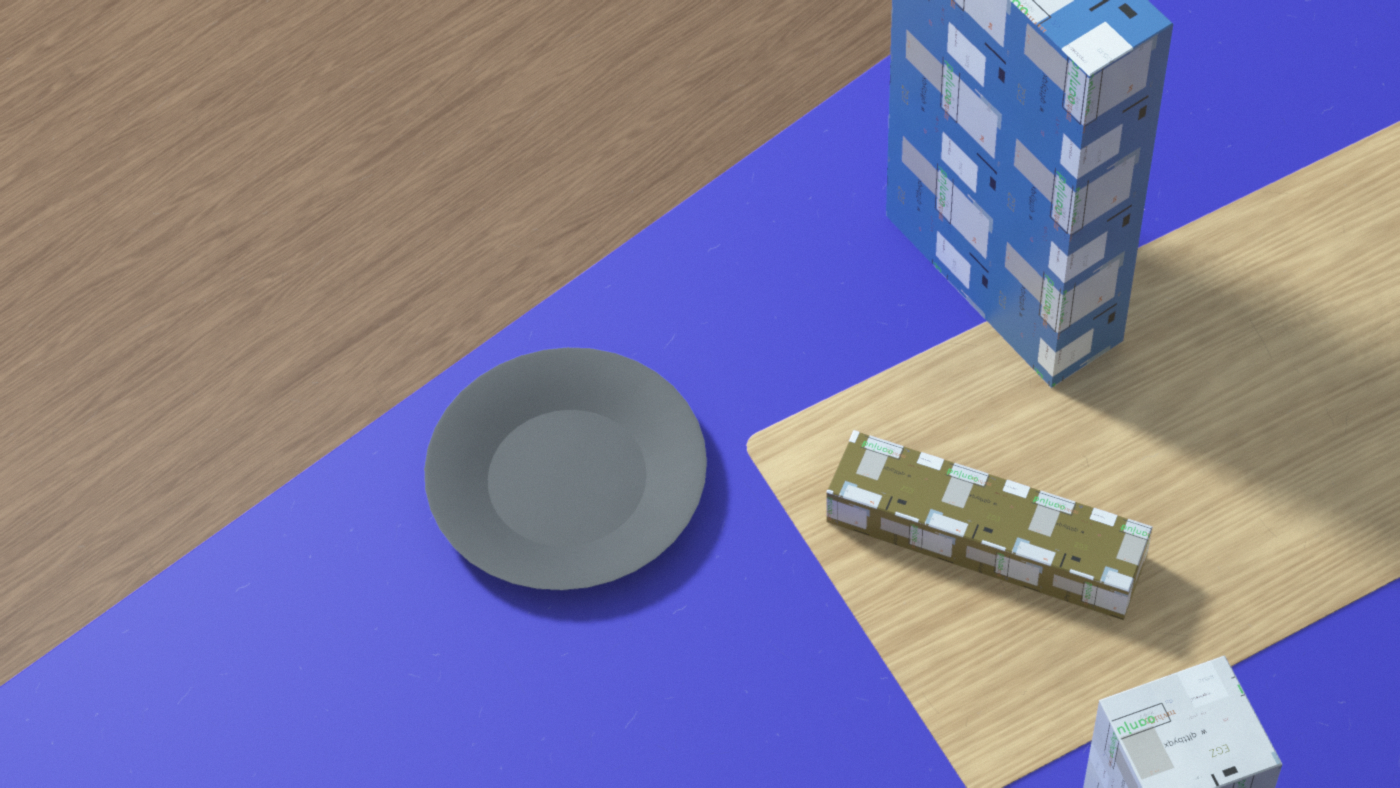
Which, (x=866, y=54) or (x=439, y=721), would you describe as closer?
(x=439, y=721)

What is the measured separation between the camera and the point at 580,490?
1.77 metres

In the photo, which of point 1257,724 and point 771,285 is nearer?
point 1257,724

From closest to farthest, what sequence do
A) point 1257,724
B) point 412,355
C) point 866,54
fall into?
point 1257,724, point 412,355, point 866,54

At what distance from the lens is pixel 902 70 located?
5.682 feet

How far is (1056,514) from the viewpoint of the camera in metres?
1.70

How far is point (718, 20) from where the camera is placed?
3.04 m

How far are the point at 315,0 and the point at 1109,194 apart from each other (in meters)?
1.60

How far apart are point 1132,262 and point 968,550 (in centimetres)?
20.7

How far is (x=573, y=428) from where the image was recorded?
179.3cm

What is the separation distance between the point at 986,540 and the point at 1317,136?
1.355 ft

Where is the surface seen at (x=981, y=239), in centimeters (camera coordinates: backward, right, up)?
(-176.6, 17.7, 9.7)

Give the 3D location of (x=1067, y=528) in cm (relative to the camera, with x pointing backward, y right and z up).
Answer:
(-169.9, 22.2, -8.1)

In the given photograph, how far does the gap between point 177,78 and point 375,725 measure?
1.49m

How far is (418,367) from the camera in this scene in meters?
2.81

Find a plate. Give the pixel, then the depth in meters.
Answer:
(565, 468), 1.777 meters

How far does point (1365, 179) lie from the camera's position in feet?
6.16

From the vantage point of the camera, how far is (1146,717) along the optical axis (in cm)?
146.4
